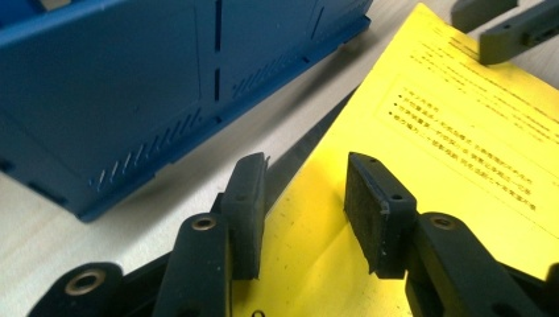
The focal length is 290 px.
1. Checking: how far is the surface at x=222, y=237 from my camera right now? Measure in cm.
6cm.
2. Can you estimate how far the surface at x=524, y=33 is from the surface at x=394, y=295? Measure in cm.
16cm.
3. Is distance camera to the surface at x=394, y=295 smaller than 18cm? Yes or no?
Yes.
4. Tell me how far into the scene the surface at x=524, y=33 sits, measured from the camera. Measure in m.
0.15m.
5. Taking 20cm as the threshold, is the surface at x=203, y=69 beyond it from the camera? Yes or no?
No.
